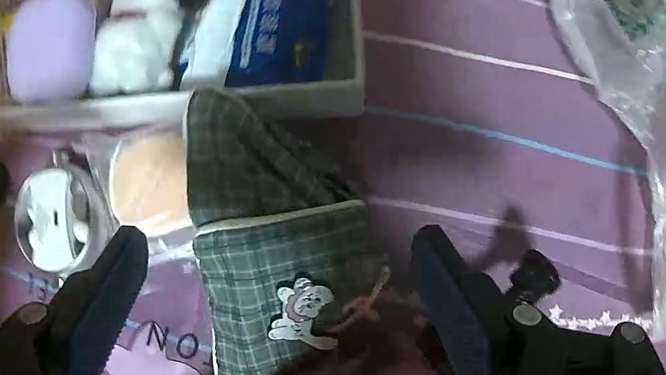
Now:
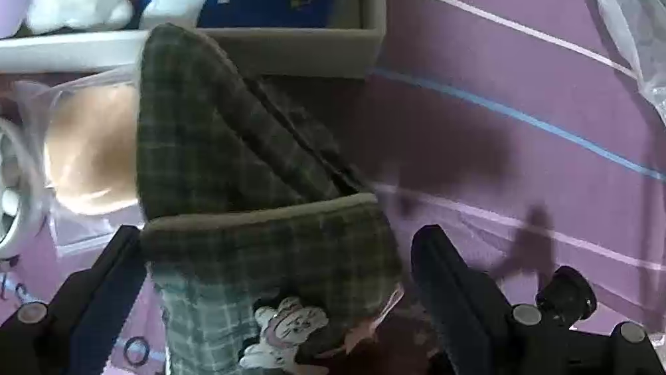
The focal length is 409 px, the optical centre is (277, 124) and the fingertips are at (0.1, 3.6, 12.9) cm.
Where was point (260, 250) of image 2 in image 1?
[277, 241]
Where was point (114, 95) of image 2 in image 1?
[166, 141]
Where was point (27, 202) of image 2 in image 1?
[95, 230]
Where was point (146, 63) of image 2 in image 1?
[190, 116]
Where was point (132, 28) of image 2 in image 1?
[174, 90]
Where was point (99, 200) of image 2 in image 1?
[156, 223]
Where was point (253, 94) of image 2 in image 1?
[269, 132]
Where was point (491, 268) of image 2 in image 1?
[474, 261]
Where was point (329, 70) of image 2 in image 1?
[328, 112]
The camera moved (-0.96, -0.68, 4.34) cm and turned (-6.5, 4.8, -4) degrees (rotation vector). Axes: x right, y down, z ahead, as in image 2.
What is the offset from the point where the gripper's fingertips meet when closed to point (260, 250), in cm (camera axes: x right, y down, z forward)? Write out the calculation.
Match in image 1: (277, 241)
Lens distortion: small
Corrected for the turn = (277, 241) rotated by (6.5, -4.8, 4) degrees = (237, 191)
Parallax in y = 191 - 250 = -59 px
Pixels from centre = 191 - 124 = 67 px
Depth = (focal length * move down - pixels from centre * move ahead) / parallax = (409 * (-0.68) - 67 * 4.34) / (-59) = (-278.12 - 290.78) / (-59) = -568.9 / (-59) = 9.6 cm
Right of the camera = (x - centre x) * depth / focal length = (260 - 277) * 9.6 / 409 = -0.4 cm
Down from the camera = (y - centre y) * depth / focal length = (250 - 124) * 9.6 / 409 = 3.0 cm
Offset = (right, down, depth) - fingertips = (-0.4, 3.0, 9.6) - (0.1, 3.6, 12.9) = (-0.5, -0.6, -3.3) cm
Between the fingers? maybe
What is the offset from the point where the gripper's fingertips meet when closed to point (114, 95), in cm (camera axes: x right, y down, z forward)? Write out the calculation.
Match in image 1: (166, 141)
Lens distortion: too large to triangulate
Depth: about 15.4 cm
Right of the camera: about -6.5 cm
Down from the camera: about -1.2 cm
Offset = (right, down, depth) - fingertips = (-6.5, -1.2, 15.4) - (0.1, 3.6, 12.9) = (-6.6, -4.8, 2.5) cm
Between the fingers? no
